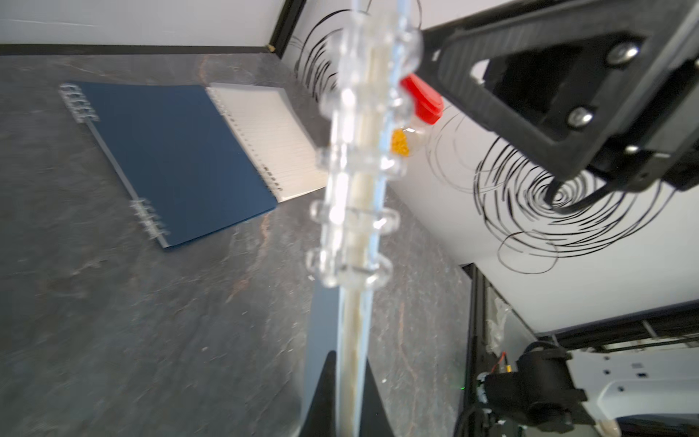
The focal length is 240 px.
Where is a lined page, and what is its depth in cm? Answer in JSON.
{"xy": [258, 114], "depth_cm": 42.6}
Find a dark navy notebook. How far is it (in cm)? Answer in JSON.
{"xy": [197, 188], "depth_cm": 30.2}
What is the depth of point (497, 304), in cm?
62.8
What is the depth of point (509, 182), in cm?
54.5
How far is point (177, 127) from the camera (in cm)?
32.5
